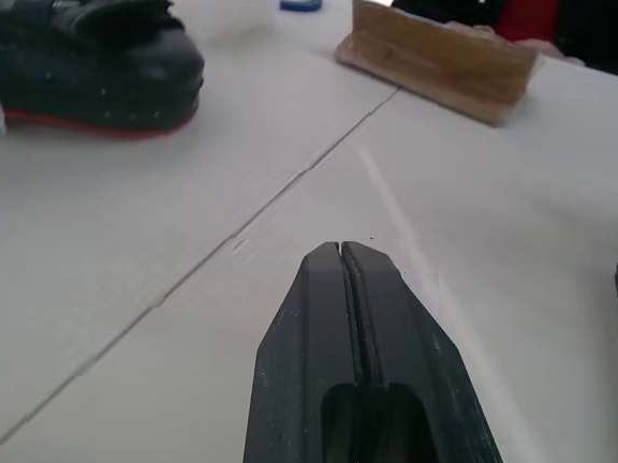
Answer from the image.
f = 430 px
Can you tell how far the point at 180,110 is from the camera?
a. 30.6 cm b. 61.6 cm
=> a.
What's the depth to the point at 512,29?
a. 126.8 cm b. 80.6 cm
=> b.
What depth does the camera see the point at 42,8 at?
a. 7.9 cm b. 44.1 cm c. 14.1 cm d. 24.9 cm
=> d.
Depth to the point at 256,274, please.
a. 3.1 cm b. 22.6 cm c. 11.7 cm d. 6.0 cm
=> b.
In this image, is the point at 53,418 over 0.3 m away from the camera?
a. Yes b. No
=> b.
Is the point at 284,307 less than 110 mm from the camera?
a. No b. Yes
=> b.
